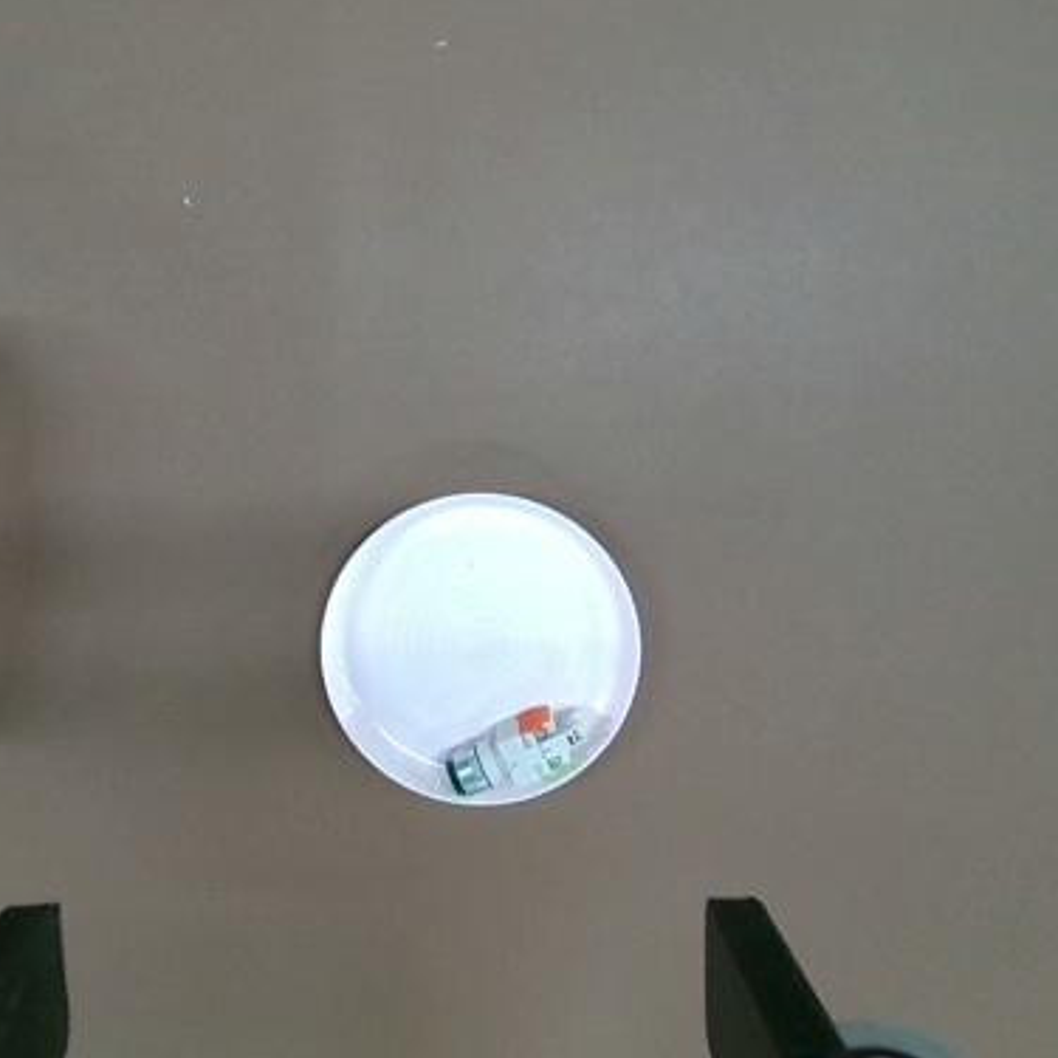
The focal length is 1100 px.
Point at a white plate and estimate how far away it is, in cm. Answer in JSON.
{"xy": [481, 605], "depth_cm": 64.1}
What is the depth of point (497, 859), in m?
0.66
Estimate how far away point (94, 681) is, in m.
0.66
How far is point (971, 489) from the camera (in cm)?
62.8
